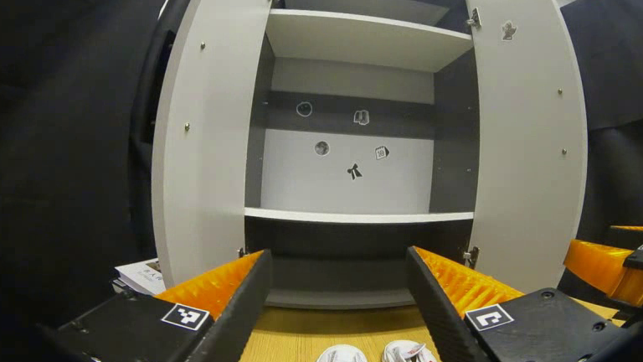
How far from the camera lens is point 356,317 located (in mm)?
568

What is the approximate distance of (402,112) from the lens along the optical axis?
2.274 ft

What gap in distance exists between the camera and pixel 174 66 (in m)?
0.198

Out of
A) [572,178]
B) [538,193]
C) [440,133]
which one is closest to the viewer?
[572,178]

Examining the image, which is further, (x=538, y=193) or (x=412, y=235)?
(x=412, y=235)

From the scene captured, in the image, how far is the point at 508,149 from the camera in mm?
361

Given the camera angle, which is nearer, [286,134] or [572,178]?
[572,178]

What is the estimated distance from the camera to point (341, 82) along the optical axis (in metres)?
0.681

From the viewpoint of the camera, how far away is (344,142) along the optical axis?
0.706 metres

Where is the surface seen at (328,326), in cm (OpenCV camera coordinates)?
(0.5, 38.0, 52.9)

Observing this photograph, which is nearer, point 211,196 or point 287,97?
point 211,196

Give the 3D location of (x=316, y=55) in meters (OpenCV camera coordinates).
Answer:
(-0.019, -0.378, 0.647)

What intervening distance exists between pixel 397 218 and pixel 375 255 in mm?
298

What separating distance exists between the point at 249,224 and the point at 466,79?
594 mm

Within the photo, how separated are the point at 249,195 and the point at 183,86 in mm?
378

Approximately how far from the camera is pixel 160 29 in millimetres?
790

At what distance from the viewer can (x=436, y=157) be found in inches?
26.70

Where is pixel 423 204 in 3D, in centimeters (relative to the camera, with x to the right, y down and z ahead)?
(28.8, 8.6, 73.0)

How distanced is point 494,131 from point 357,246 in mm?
467

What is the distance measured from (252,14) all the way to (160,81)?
70.9 cm

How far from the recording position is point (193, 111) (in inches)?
9.89

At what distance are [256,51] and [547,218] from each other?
569mm

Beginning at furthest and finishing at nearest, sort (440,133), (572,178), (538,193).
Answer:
(440,133) > (538,193) > (572,178)
